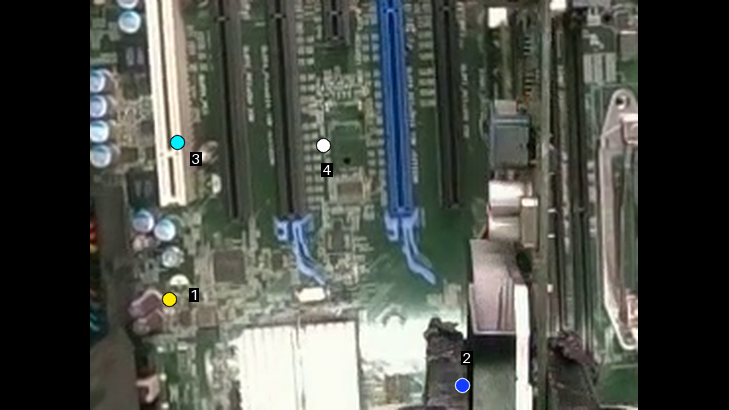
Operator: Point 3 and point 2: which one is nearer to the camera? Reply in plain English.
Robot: Between point 2 and point 3, the nearer to the camera turns out to be point 2.
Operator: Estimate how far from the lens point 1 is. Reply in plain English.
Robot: Looking through the camera, point 1 is about 31.1 cm away.
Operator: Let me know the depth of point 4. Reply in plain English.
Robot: The distance from the camera to point 4 is 29.8 cm.
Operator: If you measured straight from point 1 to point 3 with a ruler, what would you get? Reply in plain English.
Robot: A straight line from point 1 to point 3 would be 6.3 cm long.
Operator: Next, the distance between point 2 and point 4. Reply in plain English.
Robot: As the crow flies, point 2 to point 4 is 17.8 cm.
